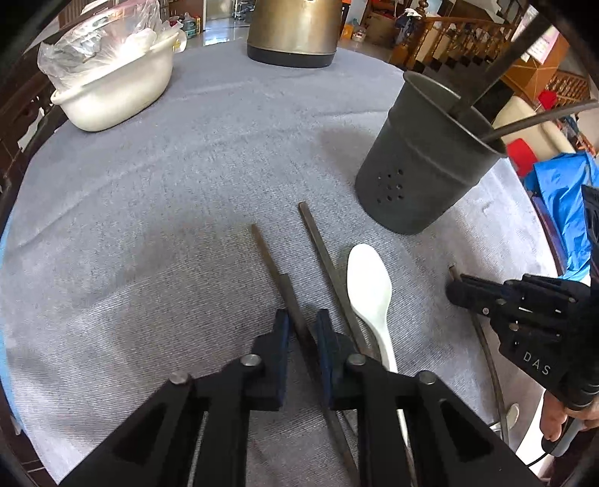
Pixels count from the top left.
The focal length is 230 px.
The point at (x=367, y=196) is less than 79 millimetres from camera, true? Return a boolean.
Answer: false
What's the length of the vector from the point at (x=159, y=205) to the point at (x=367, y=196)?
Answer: 158 millimetres
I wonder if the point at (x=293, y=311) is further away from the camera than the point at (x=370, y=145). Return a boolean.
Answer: false
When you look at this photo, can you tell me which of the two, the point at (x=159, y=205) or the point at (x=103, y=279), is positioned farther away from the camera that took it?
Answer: the point at (x=159, y=205)
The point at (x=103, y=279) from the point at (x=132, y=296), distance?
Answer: 32 millimetres
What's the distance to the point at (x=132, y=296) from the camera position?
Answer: 121 millimetres
